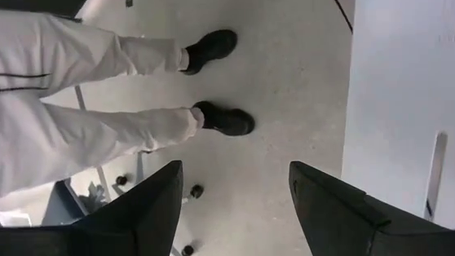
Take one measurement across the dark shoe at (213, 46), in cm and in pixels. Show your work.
Real size ≈ 22.2 cm
Endpoints: (189, 60), (236, 34)
Size in the image = √((236 − 189)² + (60 − 34)²) = 54 px
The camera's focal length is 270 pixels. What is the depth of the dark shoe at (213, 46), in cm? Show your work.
Distance from the camera = focal length × real size ÷ size in the image = 270 × 22.2 ÷ 54 = 111.0 cm
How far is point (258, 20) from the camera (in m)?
1.021
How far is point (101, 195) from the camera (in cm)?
117.0
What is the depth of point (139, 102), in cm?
150.6
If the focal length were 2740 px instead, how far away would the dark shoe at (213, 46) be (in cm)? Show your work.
Distance from the camera = focal length × real size ÷ size in the image = 2740 × 22.2 ÷ 54 = 1126.4 cm
